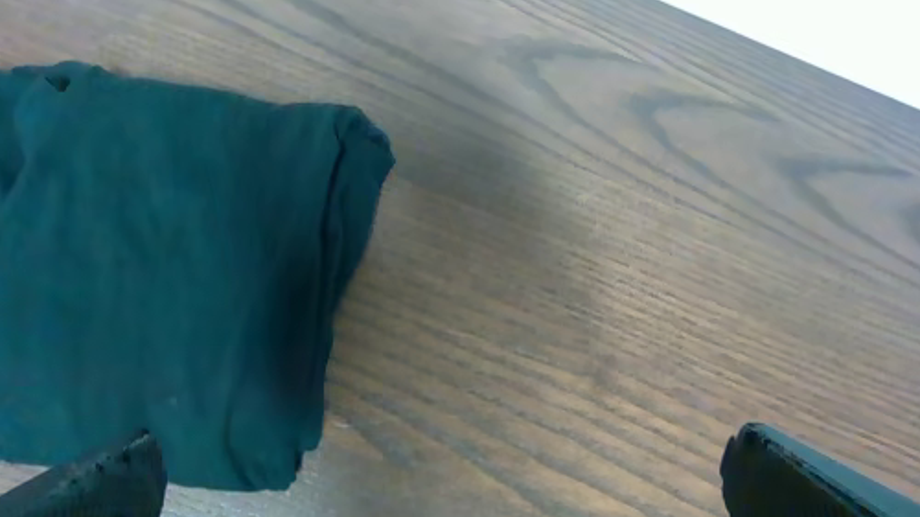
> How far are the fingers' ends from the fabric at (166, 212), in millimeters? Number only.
219
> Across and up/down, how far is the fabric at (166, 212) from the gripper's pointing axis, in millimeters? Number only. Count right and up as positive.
[-126, -31]
